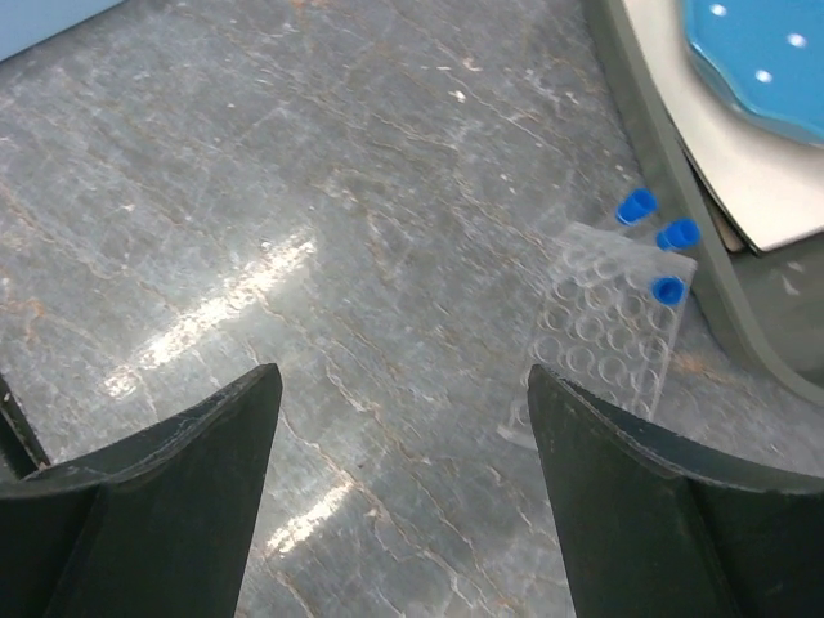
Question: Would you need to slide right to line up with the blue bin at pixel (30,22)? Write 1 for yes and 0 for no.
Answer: 0

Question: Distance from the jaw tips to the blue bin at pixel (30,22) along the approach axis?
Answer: 11.0 inches.

